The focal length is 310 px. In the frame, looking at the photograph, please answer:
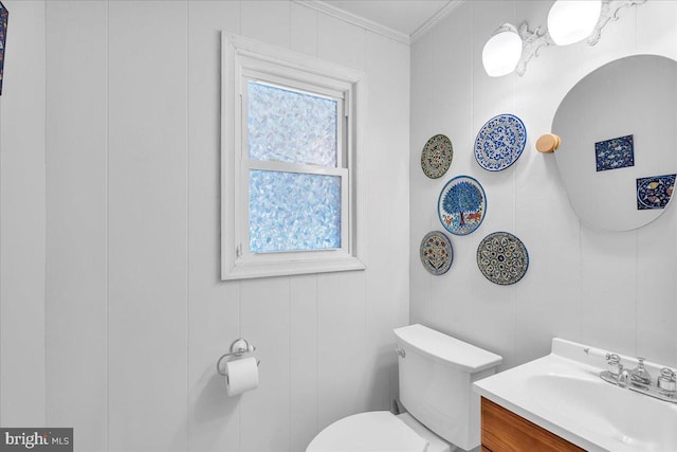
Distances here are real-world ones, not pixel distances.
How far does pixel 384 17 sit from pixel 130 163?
1.42 metres

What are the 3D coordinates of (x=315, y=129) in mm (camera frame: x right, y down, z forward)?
(-117, -494, 1614)

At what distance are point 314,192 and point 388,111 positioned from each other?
64cm

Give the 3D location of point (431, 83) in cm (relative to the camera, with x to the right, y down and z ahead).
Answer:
(50, -77, 170)

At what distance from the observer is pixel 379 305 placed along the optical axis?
1743 mm

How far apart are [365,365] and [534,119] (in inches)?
55.4

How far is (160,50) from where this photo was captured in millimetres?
1228

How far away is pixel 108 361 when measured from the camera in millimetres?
1160

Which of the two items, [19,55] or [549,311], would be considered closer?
[19,55]

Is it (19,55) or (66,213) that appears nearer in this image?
(19,55)

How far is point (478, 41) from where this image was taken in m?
1.46

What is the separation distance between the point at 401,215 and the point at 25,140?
5.17 feet

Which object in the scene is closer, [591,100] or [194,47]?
[591,100]

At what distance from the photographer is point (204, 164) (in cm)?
131

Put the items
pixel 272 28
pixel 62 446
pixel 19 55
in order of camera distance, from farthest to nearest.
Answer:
pixel 272 28 → pixel 62 446 → pixel 19 55

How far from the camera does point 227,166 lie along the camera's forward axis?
52.7 inches

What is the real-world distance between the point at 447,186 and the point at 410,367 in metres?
0.90

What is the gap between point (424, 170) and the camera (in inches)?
67.8

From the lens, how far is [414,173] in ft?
5.93

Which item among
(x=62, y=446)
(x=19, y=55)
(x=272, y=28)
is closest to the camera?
(x=19, y=55)

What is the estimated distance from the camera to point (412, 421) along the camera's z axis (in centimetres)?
146

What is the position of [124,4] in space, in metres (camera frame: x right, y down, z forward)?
(-0.80, -0.82, 1.17)

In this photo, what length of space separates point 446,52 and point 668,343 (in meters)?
1.47
